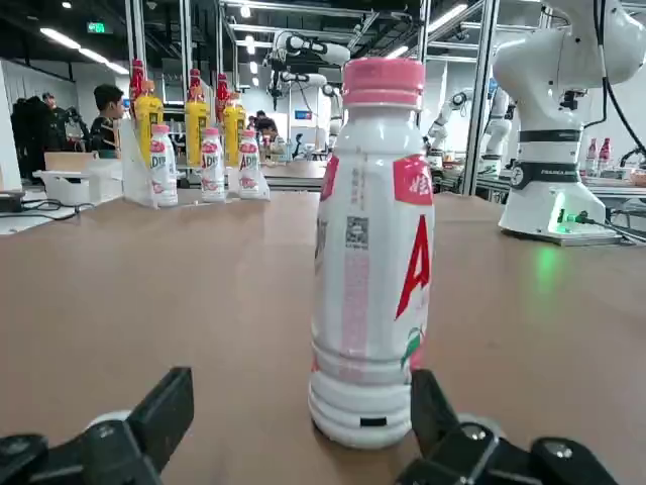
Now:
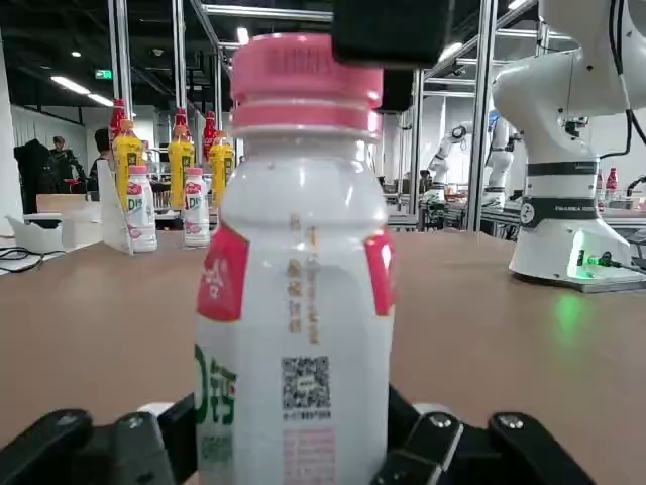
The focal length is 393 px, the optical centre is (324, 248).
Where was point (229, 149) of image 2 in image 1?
[242, 110]
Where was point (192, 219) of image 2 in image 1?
[209, 177]
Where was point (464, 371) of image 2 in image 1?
[456, 295]
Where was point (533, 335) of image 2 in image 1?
[513, 274]
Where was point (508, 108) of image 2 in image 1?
[504, 79]
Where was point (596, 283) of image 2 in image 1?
[572, 238]
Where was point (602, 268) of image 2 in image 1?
[578, 225]
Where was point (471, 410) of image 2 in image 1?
[460, 317]
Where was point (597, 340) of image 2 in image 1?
[563, 277]
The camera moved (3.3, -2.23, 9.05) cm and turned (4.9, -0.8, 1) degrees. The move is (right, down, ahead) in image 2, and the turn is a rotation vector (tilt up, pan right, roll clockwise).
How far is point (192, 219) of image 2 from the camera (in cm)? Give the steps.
Same point in image 1: (209, 177)
Lens distortion: small
Corrected for the turn = (209, 177) rotated by (-4.9, 0.8, -1) degrees = (215, 213)
Shift in x = 215 − 192 = 23 px
Pixels from centre = 215 − 324 = -109 px
Depth = (focal length × move right − pixels from centre × move ahead) ÷ shift = (393 × 3.3 − (-109) × 9.05) ÷ 23 = (1296.9 − (-986.45)) ÷ 23 = 2283.35 ÷ 23 = 99.3 cm
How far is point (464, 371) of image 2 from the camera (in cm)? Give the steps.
Same point in image 1: (456, 295)
Lens distortion: small
Corrected for the turn = (456, 295) rotated by (-4.9, 0.8, -1) degrees = (465, 327)
Shift in y = 327 − 371 = -44 px
Pixels from centre = 327 − 248 = 79 px
Depth = (focal length × move down − pixels from centre × move ahead) ÷ shift = (393 × (-2.23) − 79 × 9.05) ÷ (-44) = (-876.39 − 714.95) ÷ (-44) = -1591.34 ÷ (-44) = 36.2 cm
